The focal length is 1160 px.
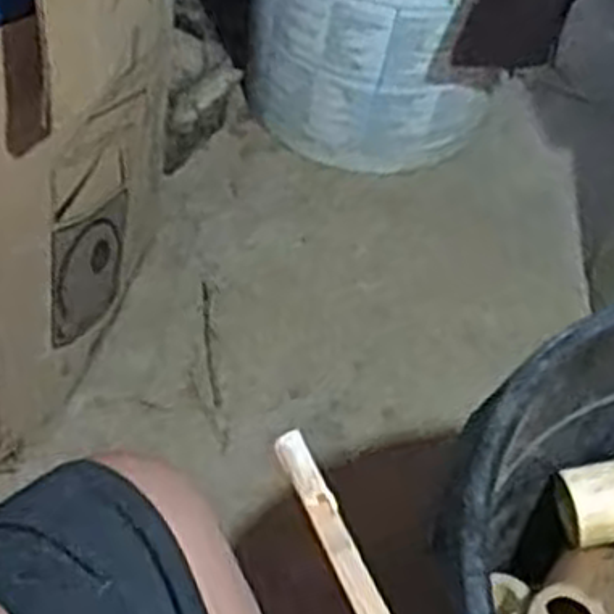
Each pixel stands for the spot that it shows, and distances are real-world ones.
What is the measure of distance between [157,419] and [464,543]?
2.388 feet

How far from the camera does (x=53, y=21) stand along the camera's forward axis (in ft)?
2.686

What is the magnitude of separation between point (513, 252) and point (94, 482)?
89.1cm

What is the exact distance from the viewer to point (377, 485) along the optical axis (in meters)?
1.344

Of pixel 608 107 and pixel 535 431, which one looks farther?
pixel 608 107

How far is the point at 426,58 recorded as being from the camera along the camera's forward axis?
57.99 inches

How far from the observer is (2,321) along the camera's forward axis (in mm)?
1043

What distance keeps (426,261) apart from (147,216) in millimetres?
406

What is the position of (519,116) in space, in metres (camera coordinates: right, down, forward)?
(0.300, -0.272, 1.700)

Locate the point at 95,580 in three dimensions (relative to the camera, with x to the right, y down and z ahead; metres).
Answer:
(-0.115, 0.150, 0.623)

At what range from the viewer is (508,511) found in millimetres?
853

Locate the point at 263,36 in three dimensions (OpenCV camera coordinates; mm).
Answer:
(-59, -358, 1529)

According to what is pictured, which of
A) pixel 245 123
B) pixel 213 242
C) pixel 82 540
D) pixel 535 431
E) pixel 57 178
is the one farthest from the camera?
pixel 245 123

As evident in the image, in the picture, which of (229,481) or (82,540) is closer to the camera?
(82,540)

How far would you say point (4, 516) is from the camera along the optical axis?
667 mm

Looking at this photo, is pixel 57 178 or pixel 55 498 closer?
pixel 55 498

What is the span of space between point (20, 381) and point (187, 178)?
523 mm

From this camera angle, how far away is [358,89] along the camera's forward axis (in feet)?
5.001

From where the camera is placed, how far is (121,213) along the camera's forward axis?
116.3cm

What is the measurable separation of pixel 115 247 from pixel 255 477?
0.971 feet

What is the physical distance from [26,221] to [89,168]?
3.74 inches

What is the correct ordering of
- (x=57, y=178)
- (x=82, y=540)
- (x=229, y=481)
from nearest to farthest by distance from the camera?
1. (x=82, y=540)
2. (x=57, y=178)
3. (x=229, y=481)

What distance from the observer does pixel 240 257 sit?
1507mm
